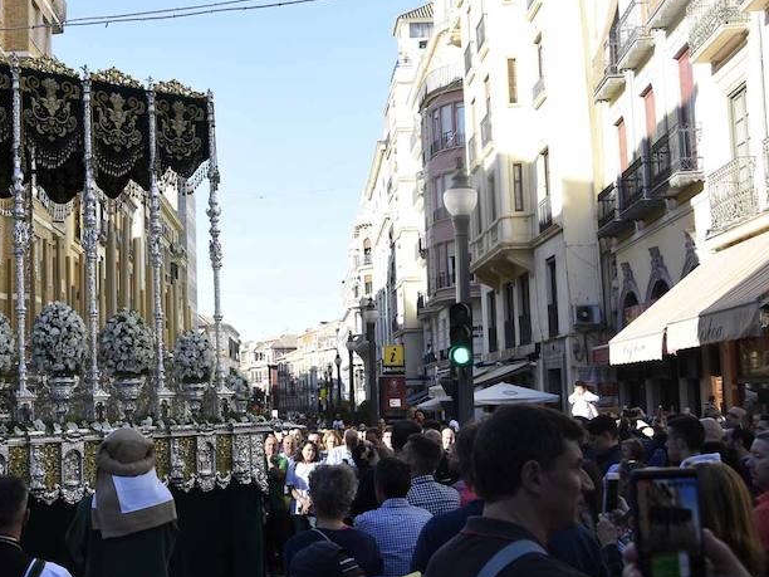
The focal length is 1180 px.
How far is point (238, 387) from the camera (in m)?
11.445
